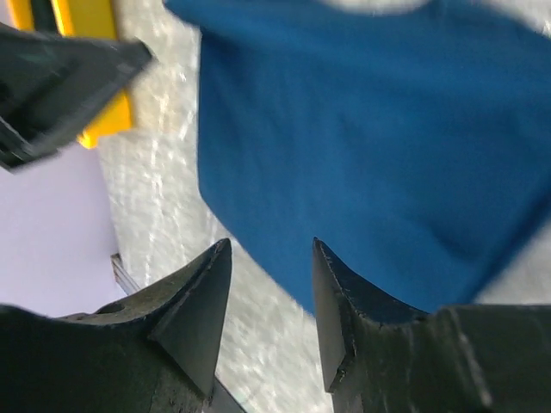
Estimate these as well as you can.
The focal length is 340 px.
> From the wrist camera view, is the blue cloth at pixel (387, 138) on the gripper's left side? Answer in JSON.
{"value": false}
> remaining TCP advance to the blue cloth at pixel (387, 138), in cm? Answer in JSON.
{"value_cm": 5.3}
